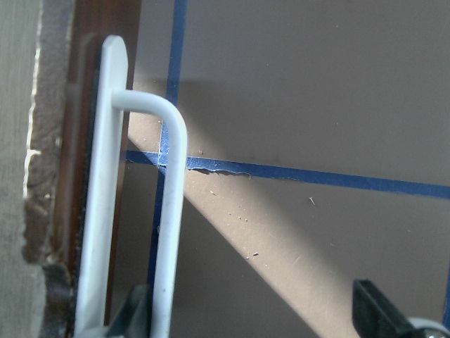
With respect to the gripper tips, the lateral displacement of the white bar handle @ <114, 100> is 51 mm left.
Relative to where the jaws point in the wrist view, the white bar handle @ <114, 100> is 87 mm up.
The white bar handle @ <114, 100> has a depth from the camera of 117 mm.
